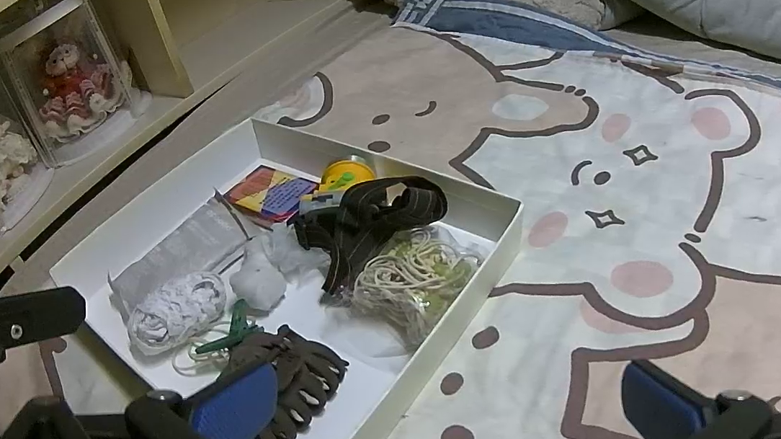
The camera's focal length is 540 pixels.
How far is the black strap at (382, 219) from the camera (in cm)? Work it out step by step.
Actual size: about 10.3 cm
Opposite edges: (325, 250), (440, 189)
Size in pixels = sqrt((440 - 325)^2 + (250 - 189)^2) = 130 px
Depth = focal length * actual size / size in pixels = 540 * 10.3 / 130 = 42.8 cm
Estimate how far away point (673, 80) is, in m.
0.572
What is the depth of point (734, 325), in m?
0.349
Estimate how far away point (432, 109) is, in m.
0.615
